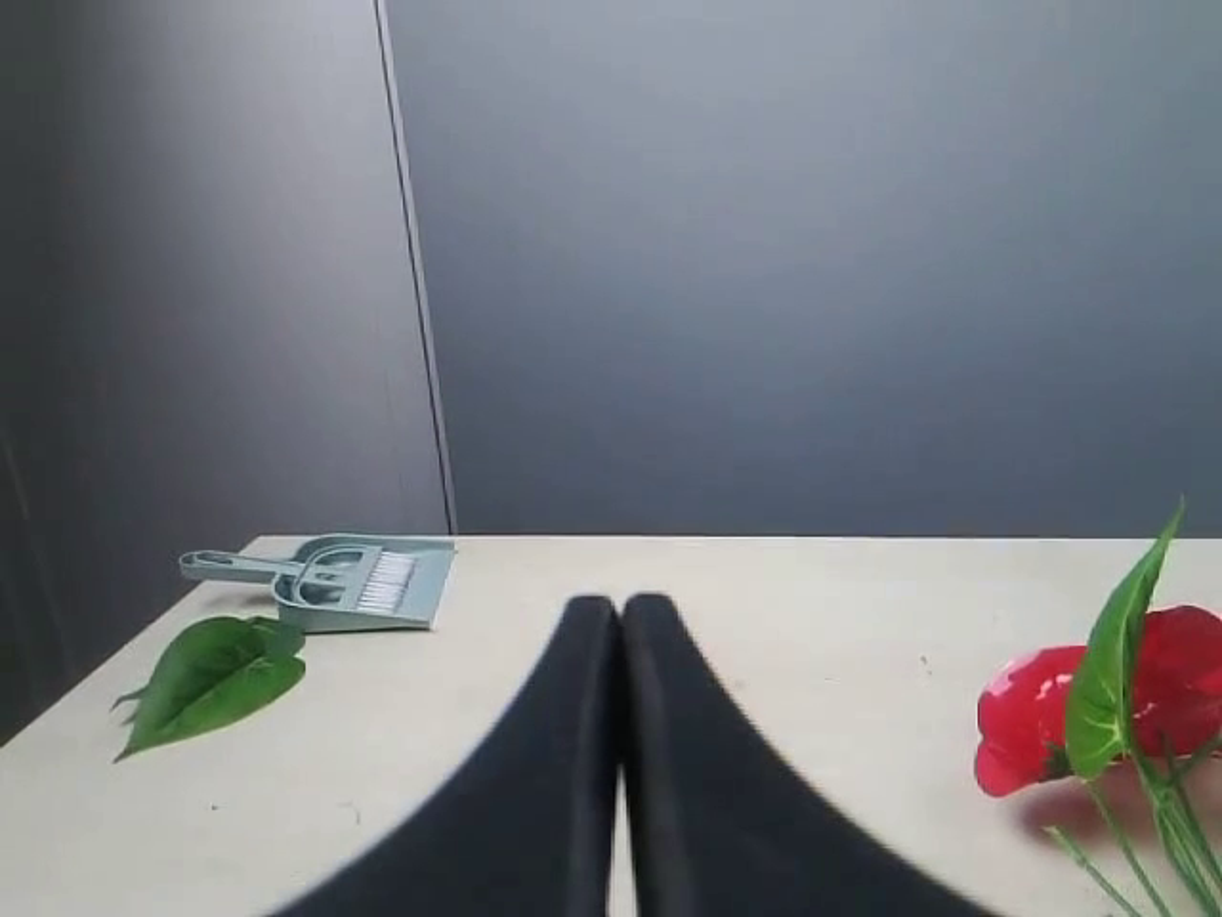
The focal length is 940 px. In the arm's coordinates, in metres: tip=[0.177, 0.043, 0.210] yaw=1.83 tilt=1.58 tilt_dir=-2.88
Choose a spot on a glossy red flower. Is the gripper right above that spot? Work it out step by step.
Glossy red flower: at (1032, 717)
Where the gripper would land: below the image
Offset right in the image ≈ 0.162 m
Offset up in the image ≈ 0.219 m
Image right, in the arm's axes = (cos(yaw), sin(yaw)) = (cos(1.83), sin(1.83)) = (-0.256, 0.967)
Image up, in the arm's axes = (-sin(yaw), cos(yaw)) = (-0.967, -0.256)
Move = offset right × image right + offset up × image up = 0.162 × (-0.256, 0.967) + 0.219 × (-0.967, -0.256) = (-0.253, 0.101) m
Goal = tip + move = (0.177, 0.043) + (-0.253, 0.101) = (-0.076, 0.144) m
Length of the move = √((-0.253)² + 0.101²) = 0.272 m
Lined up (within 0.02 m)? 0.272 ≥ 0.02, so no
